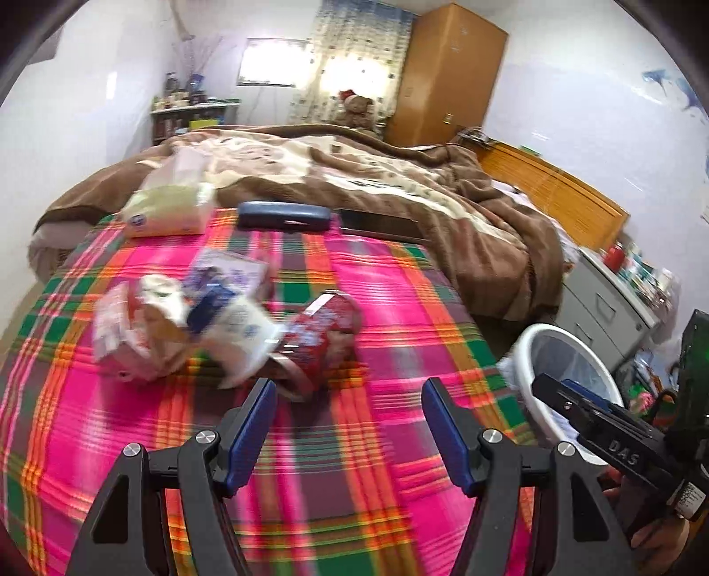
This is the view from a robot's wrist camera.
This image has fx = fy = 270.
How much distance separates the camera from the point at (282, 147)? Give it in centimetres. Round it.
The camera is 105 cm from the point at (282, 147).
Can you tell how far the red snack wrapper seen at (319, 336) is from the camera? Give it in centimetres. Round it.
The camera is 19 cm from the red snack wrapper seen at (319, 336).
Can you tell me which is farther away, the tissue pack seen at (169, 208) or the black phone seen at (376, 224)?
The farther one is the black phone.
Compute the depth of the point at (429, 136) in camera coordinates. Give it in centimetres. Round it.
Estimated at 166 cm.
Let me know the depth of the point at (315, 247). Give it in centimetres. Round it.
Somewhere near 36 cm.
